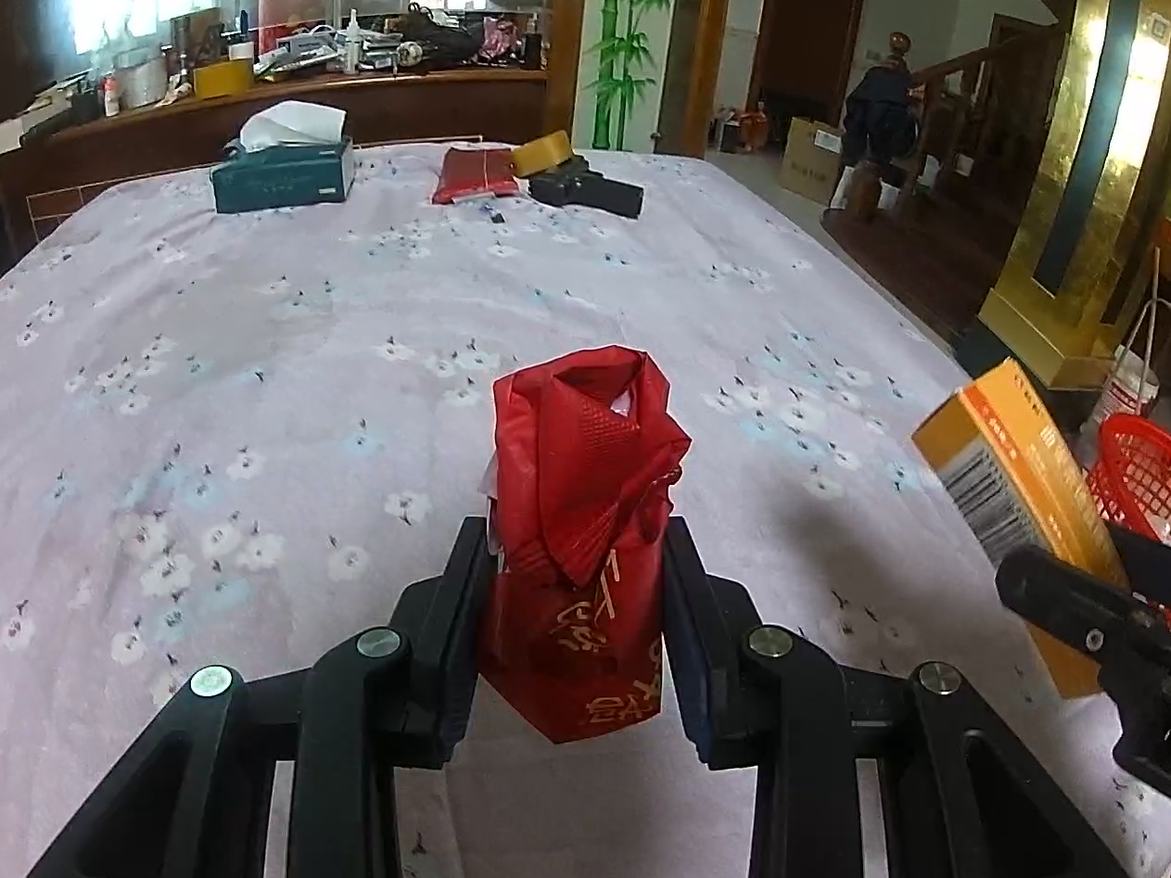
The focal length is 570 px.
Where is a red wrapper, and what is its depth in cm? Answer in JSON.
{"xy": [570, 629], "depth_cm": 9.7}
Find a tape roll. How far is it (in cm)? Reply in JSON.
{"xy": [540, 156], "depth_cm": 59.4}
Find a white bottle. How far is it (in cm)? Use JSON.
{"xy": [354, 34], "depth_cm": 74.8}
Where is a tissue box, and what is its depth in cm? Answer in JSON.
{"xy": [282, 177], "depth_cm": 49.3}
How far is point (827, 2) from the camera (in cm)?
367.5
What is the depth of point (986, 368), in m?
1.75
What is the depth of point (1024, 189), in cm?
219.9
